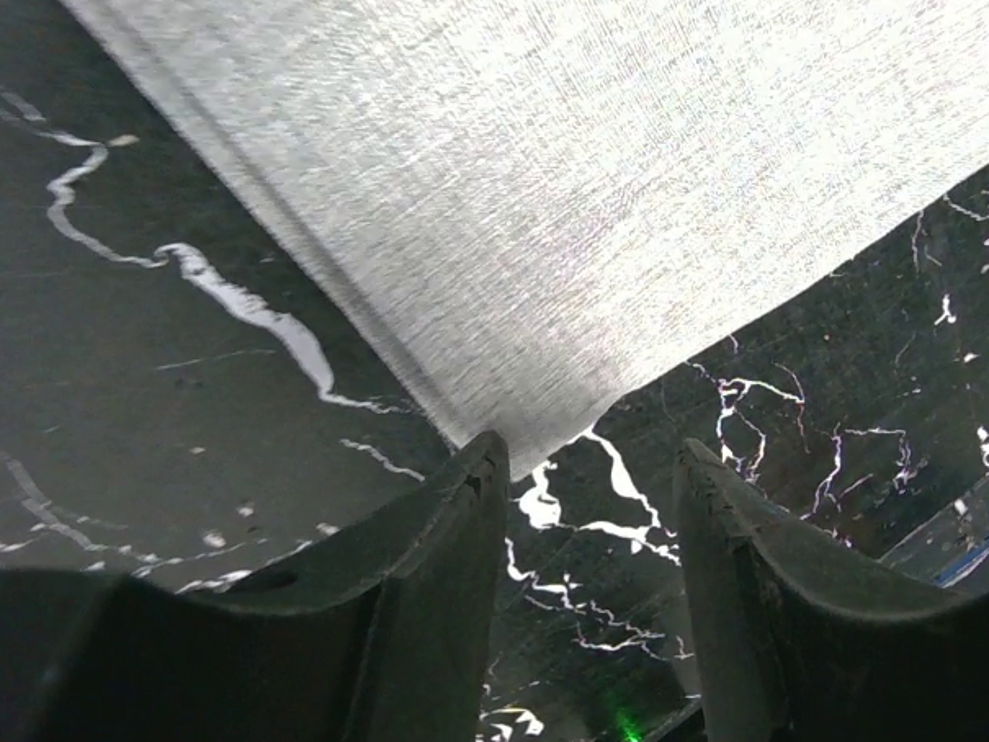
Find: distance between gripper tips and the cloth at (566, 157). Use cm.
6.4
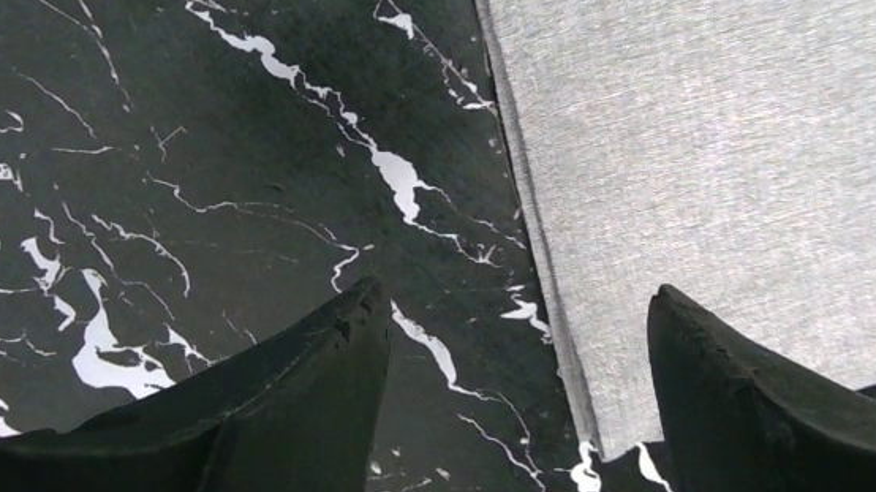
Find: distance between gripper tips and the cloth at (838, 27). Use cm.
15.6
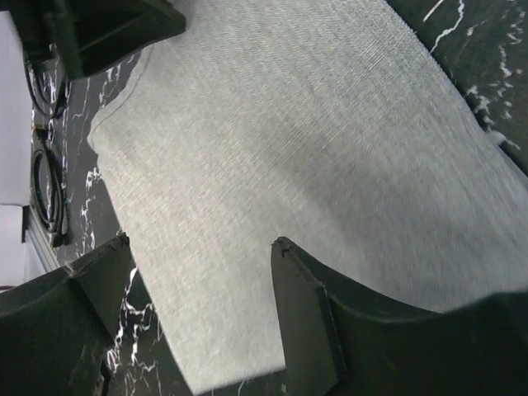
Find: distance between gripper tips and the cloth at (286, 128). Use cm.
8.5
